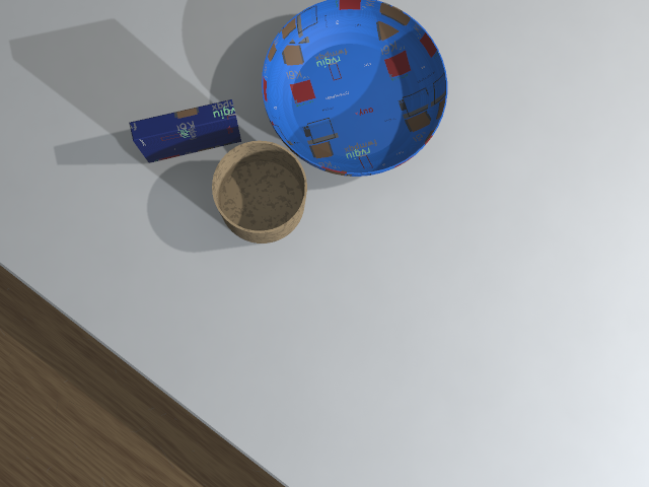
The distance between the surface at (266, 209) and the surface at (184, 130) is 3.7 inches.
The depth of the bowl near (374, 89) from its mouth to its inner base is 1.3 inches.
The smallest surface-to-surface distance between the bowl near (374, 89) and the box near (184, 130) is 0.9 inches.
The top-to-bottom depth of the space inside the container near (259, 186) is 1.9 inches.
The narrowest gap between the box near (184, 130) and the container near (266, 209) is 0.7 inches.
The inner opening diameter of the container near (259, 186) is 2.6 inches.
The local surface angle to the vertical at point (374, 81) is 90°.
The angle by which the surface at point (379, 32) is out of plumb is 48°.
